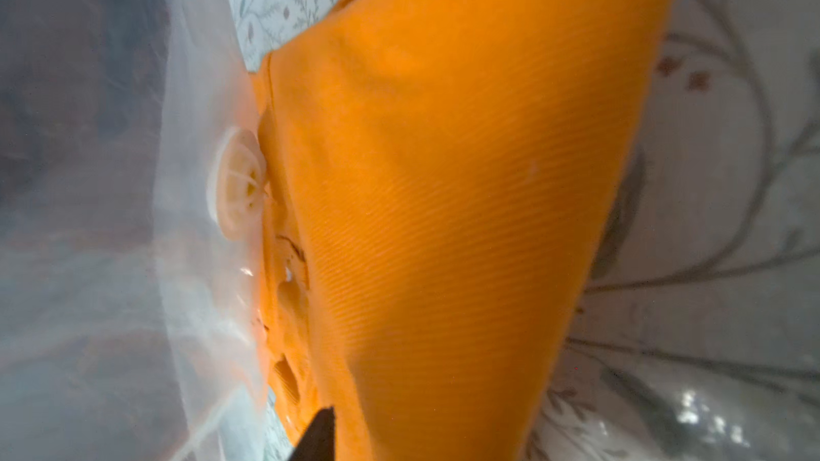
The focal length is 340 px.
[request] How much higher or lower than the tool line is the orange trousers at (452,106), as seen by the wrist camera (cm)? Digits only. Use signs: + is up.
[reply] 7.6
[request] Project the fingertip-to-orange trousers at (452,106) vector onto the approach axis: how long is it (cm)? Digits only.
[reply] 2.7
[request] Give me the side offset to the orange trousers at (452,106), measured from the fingertips. Give it in cm. Digits only. Count right as positive.
[reply] 1.4
